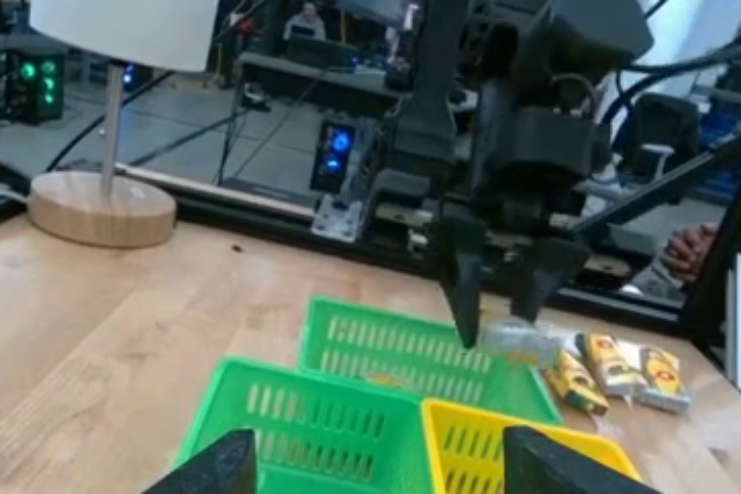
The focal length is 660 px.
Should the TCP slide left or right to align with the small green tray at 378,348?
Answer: right
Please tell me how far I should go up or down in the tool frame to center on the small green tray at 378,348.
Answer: 11.3 cm down
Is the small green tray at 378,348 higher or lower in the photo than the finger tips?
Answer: higher
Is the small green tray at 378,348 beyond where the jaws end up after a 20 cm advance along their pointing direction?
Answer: yes
